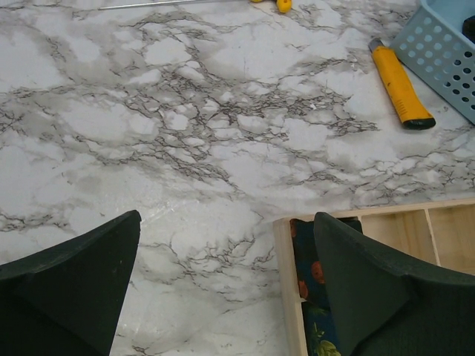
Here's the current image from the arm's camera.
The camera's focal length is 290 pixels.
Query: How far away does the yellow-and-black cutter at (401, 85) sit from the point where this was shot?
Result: I'd estimate 36.9 cm.
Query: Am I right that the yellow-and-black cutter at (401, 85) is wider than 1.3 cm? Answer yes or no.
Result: yes
